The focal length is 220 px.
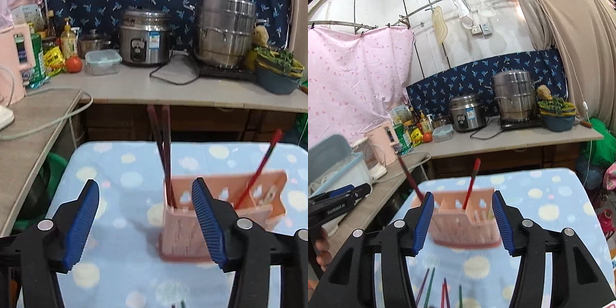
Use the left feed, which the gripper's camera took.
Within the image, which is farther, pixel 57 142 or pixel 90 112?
pixel 90 112

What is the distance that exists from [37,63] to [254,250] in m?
0.856

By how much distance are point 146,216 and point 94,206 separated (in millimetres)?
296

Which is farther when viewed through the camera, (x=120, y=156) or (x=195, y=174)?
(x=120, y=156)

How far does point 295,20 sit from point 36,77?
1357 mm

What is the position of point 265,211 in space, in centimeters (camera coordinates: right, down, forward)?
(13.8, 7.5, 23.8)

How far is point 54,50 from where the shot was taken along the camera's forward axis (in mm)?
844

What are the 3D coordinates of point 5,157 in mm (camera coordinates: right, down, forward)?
(-326, 18, 397)

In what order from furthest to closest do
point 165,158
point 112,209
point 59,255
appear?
point 112,209, point 165,158, point 59,255

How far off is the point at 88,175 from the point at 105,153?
0.082 m

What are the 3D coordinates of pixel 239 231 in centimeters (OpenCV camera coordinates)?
(3.3, 3.1, 7.6)

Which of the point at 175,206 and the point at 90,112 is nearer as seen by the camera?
the point at 175,206

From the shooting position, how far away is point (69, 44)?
90.0cm

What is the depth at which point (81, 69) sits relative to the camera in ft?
2.836

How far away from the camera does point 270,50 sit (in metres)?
0.779

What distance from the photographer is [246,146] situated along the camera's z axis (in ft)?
1.851

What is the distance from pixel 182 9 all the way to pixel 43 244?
123.2 centimetres

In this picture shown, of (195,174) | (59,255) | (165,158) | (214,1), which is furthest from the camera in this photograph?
(214,1)

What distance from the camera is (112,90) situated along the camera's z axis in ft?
2.375

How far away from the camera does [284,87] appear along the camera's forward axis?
0.767 metres

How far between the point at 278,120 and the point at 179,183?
2.737ft

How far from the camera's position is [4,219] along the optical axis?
0.939ft

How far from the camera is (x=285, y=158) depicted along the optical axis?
525 mm
